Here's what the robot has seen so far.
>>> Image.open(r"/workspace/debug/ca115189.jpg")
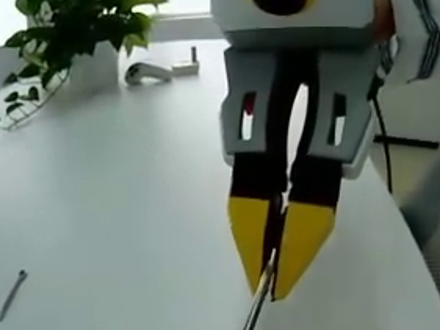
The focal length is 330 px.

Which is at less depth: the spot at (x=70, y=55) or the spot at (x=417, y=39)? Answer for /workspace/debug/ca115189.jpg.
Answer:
the spot at (x=417, y=39)
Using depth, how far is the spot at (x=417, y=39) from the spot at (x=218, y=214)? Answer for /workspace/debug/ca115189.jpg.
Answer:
approx. 0.223 m
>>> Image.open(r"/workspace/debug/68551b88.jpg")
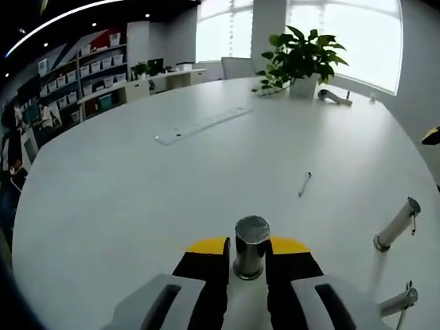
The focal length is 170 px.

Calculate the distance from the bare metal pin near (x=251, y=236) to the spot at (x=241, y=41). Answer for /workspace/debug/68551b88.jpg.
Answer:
approx. 3.537 m
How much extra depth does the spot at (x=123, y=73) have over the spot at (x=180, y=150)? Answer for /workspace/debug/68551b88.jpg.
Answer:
approx. 3.414 m
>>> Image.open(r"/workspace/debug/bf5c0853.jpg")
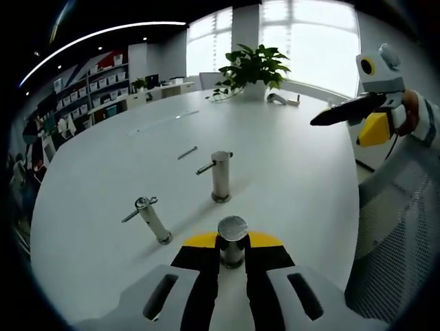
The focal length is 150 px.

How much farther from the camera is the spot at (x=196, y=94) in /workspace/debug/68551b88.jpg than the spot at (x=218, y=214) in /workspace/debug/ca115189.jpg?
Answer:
0.406 m
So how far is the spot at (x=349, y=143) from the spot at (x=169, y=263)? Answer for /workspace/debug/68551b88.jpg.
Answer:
approx. 0.402 m
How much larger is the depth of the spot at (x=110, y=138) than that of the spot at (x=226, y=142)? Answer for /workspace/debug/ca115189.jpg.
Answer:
approx. 0.324 m
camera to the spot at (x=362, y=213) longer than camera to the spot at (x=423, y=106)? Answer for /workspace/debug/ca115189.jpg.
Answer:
no
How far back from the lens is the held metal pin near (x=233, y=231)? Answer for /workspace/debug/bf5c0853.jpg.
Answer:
approx. 0.090 m
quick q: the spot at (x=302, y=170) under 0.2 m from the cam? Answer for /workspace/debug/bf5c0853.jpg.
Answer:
no
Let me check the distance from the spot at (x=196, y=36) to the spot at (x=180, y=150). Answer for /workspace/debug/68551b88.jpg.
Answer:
approx. 4.518 m
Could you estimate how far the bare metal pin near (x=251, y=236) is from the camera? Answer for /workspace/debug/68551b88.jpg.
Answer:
approx. 0.085 m
